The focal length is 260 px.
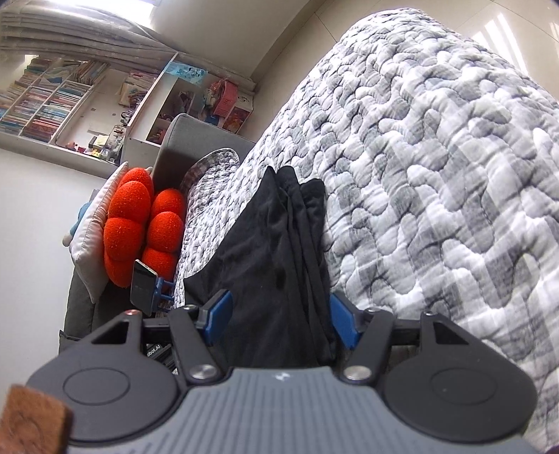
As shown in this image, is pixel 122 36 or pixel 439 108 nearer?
pixel 439 108

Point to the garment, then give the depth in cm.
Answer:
(275, 260), 19.0 cm

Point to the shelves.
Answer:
(66, 93)

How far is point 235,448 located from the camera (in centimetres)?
3.3

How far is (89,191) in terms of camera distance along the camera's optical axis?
1.237m

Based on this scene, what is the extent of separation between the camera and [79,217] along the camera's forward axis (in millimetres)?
755

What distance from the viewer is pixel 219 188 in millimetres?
659

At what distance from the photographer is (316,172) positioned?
0.708 feet

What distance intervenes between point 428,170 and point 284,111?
24.0cm

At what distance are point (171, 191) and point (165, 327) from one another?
0.729m

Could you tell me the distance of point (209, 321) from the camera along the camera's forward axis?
91 mm

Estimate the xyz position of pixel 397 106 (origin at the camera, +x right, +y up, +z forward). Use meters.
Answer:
(0.080, 0.082, 0.152)

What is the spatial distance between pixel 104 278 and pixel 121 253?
0.256m

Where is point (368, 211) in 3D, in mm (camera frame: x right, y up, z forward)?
(55, 10, 156)

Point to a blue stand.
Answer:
(144,292)

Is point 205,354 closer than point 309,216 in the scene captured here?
Yes

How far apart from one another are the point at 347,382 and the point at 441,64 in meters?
0.190

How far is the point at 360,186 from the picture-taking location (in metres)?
0.168

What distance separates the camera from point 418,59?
14.3 cm

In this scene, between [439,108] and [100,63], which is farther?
[100,63]
